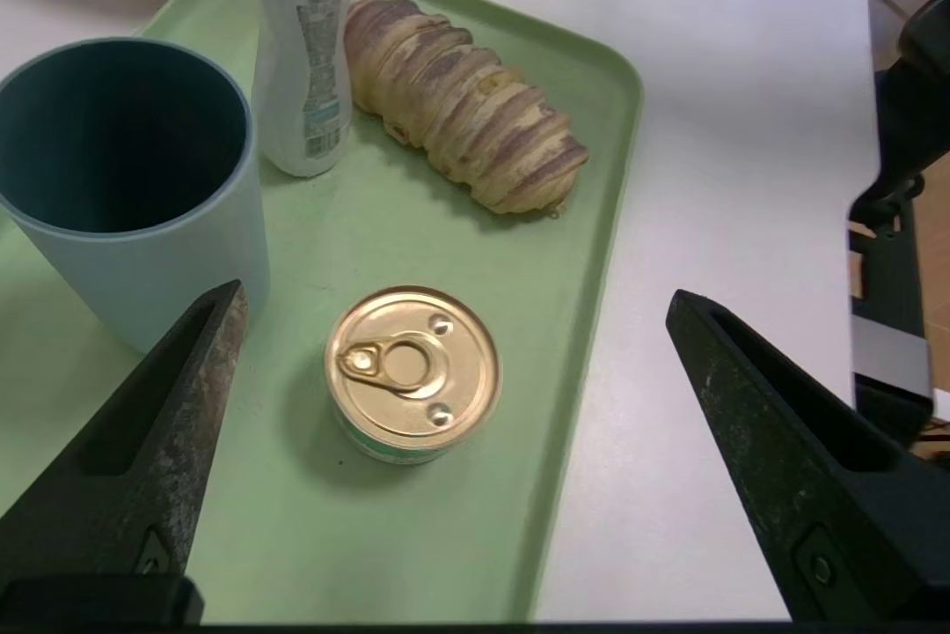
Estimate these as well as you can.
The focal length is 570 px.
Along the camera's viewing axis, the cup is 0.192 m out.
Edge to edge, the can spans 0.067 m.
The straight-line distance between the can at <412, 364> and the cup at <112, 143> is 0.130 m.
